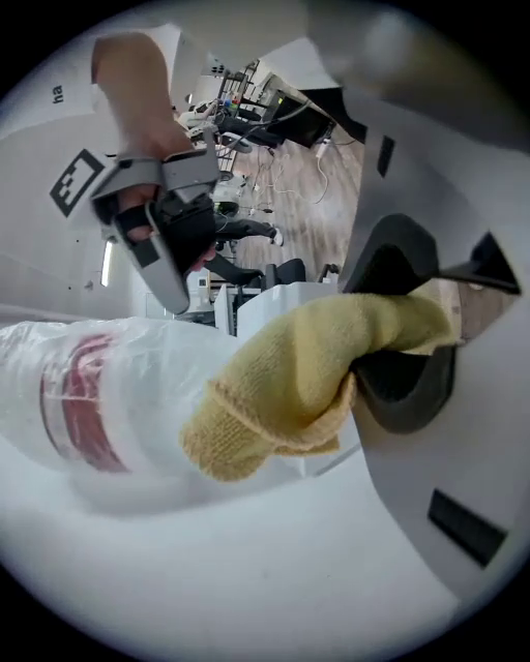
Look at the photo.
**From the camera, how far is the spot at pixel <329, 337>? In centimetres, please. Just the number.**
6.2

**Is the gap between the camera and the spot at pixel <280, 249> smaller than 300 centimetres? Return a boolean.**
true

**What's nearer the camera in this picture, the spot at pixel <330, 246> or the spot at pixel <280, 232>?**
spot at pixel <330, 246>

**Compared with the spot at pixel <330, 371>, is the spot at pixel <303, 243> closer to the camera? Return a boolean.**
false

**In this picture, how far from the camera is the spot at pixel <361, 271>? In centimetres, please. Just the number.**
6.1

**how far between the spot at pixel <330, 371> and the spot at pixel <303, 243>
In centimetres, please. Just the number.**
153.5

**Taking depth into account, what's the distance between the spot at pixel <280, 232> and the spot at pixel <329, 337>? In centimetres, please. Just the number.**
192.8

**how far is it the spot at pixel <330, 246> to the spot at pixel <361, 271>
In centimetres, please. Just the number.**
125.7

